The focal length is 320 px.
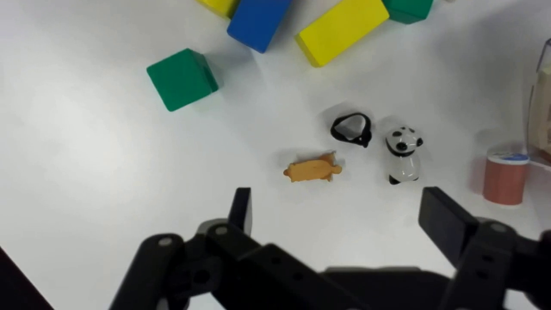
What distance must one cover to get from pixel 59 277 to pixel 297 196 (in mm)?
228

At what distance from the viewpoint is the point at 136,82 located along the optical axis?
0.249 meters

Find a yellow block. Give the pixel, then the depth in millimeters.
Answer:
(342, 30), 221 millimeters

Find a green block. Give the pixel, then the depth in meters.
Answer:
(181,80), 0.193 meters

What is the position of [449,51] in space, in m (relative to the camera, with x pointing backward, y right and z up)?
(-0.261, 0.142, 0.088)

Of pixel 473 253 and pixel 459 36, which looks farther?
pixel 459 36

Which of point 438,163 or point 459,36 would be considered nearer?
point 459,36

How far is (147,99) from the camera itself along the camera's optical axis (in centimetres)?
25.3

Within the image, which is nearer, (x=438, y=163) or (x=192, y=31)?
(x=192, y=31)

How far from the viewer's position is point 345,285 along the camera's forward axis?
8.3 cm

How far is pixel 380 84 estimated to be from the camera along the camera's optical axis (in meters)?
0.264

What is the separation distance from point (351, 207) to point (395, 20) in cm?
16.3

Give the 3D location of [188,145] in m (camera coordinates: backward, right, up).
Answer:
(-0.266, -0.075, 0.010)

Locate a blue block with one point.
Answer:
(259, 21)

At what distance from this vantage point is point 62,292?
29.0cm

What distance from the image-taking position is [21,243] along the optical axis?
0.900 feet

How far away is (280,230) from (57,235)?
0.643 ft

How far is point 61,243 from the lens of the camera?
279 mm

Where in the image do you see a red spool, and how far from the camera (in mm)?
(505, 181), 270 mm

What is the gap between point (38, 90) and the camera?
9.62 inches

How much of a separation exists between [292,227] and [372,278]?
206 mm
